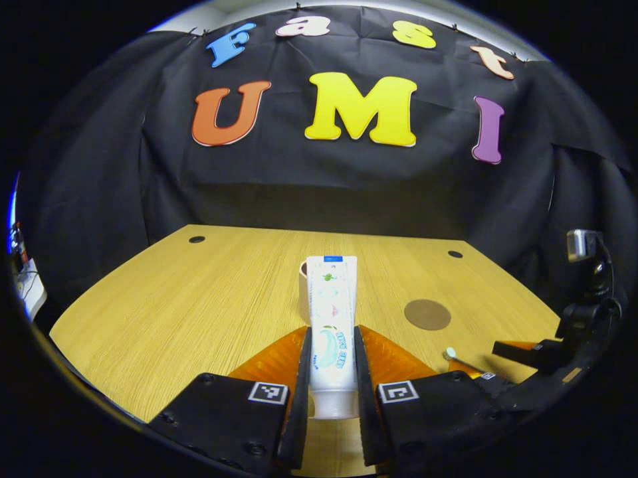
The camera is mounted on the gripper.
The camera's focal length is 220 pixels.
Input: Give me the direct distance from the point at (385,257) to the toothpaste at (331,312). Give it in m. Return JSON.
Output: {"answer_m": 0.41}
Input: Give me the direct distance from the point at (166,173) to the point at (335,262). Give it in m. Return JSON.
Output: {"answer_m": 0.83}
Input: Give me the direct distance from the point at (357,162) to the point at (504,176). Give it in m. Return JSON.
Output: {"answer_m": 0.55}
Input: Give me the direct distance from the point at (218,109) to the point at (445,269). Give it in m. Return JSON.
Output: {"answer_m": 0.91}
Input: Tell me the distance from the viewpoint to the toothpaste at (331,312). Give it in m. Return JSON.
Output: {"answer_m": 0.13}
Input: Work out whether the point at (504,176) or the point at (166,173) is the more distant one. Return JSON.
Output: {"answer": "point at (166,173)"}
